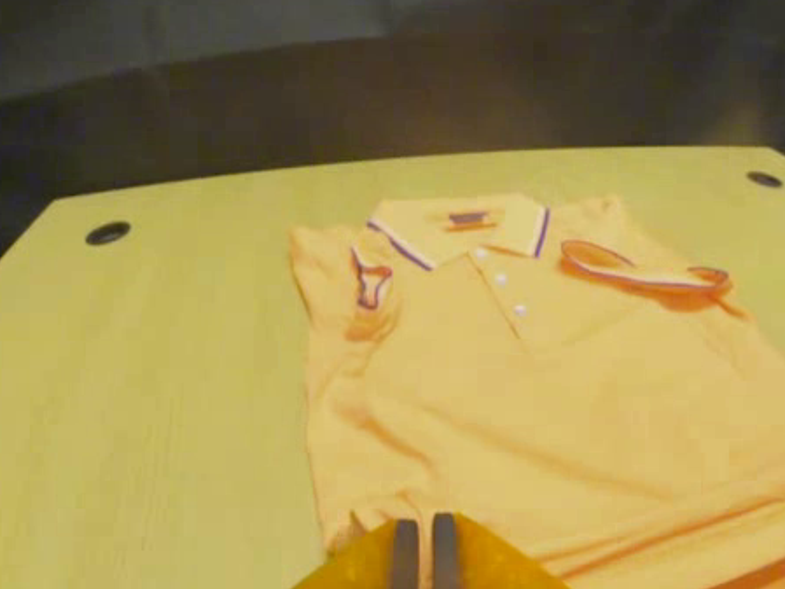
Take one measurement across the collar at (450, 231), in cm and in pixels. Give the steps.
True span ~ 15.9 cm
Edge pixels: (384, 235), (546, 227)
Span in pixels = sqrt((546 - 384)**2 + (235 - 227)**2) = 162 px
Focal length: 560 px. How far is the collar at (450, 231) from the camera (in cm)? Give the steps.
Distance from the camera = focal length * true span / span in pixels = 560 * 15.9 / 162 = 55.0 cm
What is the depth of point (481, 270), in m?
0.477
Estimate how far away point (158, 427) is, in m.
0.330
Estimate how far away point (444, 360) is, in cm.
38.0
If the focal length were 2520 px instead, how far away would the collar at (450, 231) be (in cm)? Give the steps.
Distance from the camera = focal length * true span / span in pixels = 2520 * 15.9 / 162 = 247.3 cm
